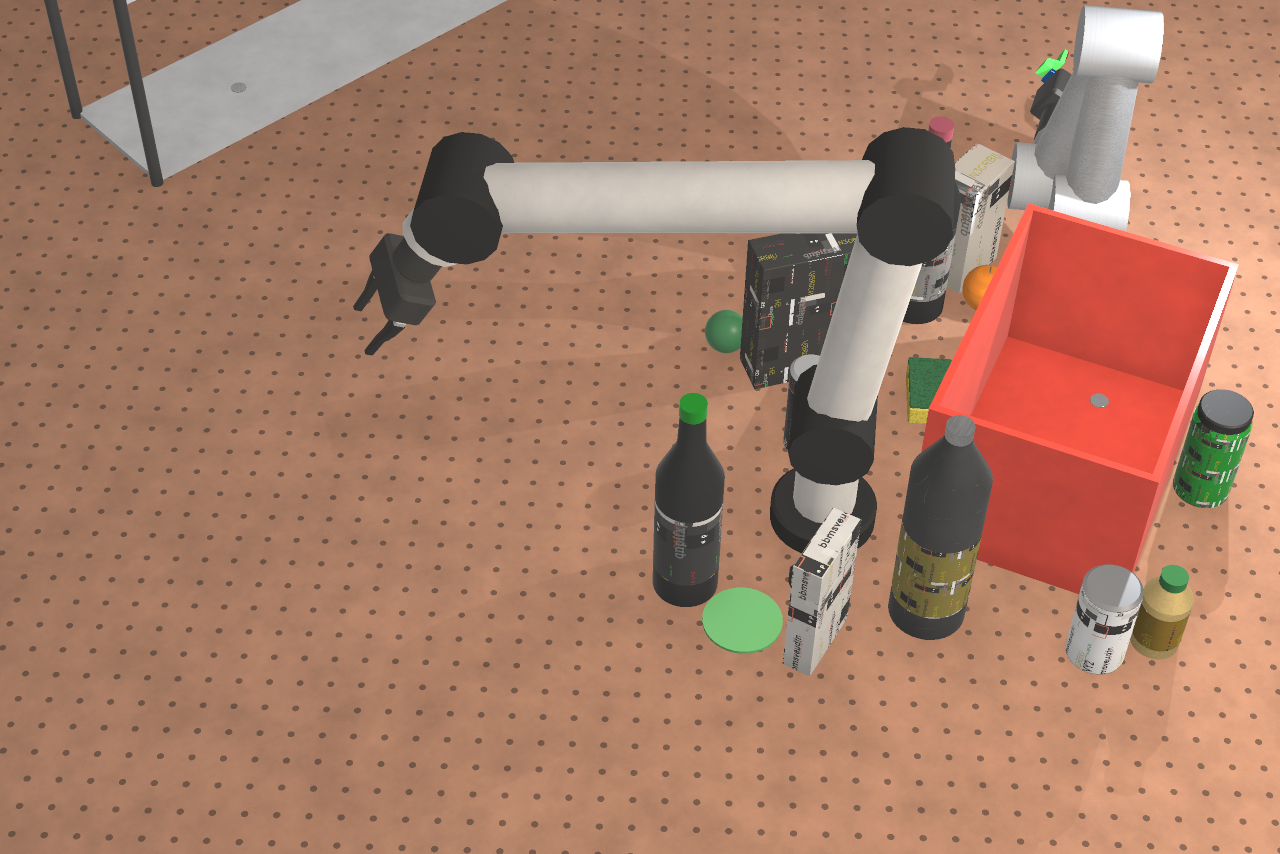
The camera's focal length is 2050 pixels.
> Please compute the straight-line distance between the surface at (661,534) and the box at (789,300). A rough figure will do.
The distance is about 0.4 m.
> What distance separates the sponge at (923,385) from the camera? A rough figure will do.
It's 2.6 m away.
> Looking at this photo, is the surface at (680,755) farther from the camera than the ball at (724,331)? Return a boolean.
false
> Of the surface at (150,2) and the surface at (661,534), which one is farther from the camera?
The surface at (150,2), I'd say.
> Tell me the distance from the camera to the jar at (1213,448). A rough figure will do.
Approximately 2.4 m.
> Estimate the camera's range to the box at (789,300). A rough figure will do.
Its depth is about 2.5 m.
> depth check: the surface at (1063,409) vs the surface at (887,291), which is farther
The surface at (1063,409), by depth.
> Check: the surface at (1055,265) nearer than 1 m to camera? Return a boolean.
false
